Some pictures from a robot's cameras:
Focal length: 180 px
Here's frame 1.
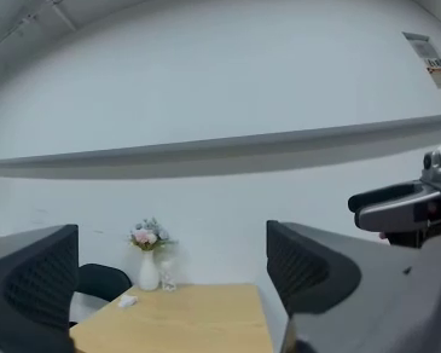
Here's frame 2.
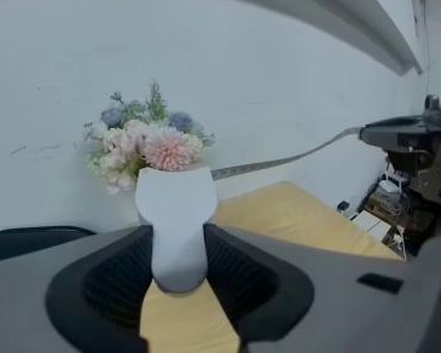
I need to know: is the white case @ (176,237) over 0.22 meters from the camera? No
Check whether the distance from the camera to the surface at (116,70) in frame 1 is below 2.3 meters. Yes
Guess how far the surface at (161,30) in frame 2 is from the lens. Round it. The camera is 0.29 meters from the surface at (161,30) in frame 2.
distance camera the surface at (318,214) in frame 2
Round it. 0.57 meters, roughly.
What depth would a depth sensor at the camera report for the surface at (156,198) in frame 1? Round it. That's 1.01 meters.
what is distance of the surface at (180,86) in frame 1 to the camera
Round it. 0.96 meters, roughly.
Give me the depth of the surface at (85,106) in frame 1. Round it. Its depth is about 0.98 meters.
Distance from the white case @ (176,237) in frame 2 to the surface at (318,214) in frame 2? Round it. roughly 0.56 meters
